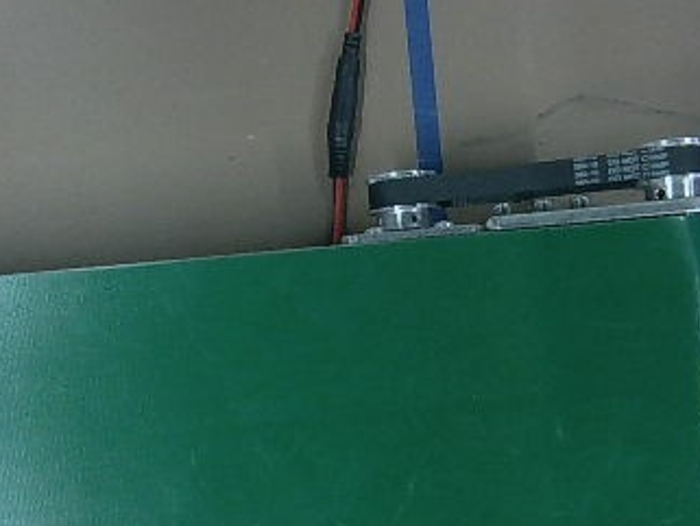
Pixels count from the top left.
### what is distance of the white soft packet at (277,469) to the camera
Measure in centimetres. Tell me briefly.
No white soft packet in view, so I can't say.

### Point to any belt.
(188,500)

